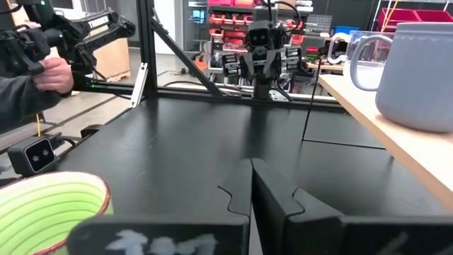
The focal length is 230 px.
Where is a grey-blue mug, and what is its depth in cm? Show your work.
Location: (418, 74)
Edges: (400, 23), (400, 124)
Size in the image = 124 - 23 = 101 px
True size ≈ 9.2 cm
Depth = focal length · true size / size in the image = 230 · 9.2 / 101 = 21.0 cm
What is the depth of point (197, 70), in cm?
70.6
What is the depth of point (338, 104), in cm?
72.1
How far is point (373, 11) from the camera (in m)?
3.537
